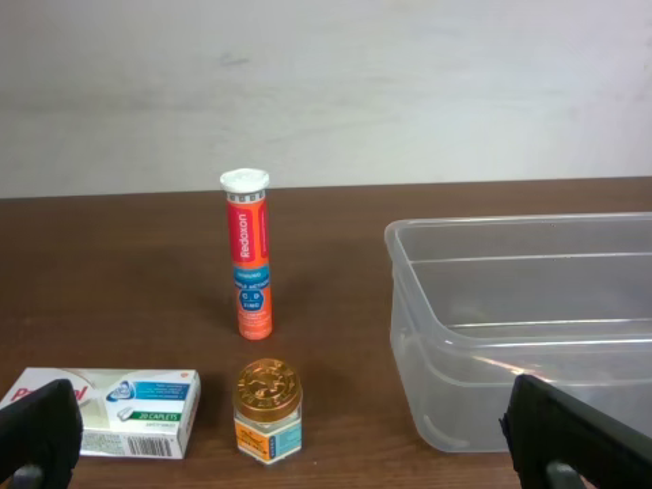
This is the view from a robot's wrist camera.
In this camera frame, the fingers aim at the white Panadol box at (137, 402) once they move down.
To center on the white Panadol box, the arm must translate left.
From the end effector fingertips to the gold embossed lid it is 15.9 cm.
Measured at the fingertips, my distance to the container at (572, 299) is 34.2 cm.
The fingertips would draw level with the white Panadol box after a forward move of 12.6 cm.
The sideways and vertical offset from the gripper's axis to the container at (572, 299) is 22.3 cm right and 12.3 cm down.
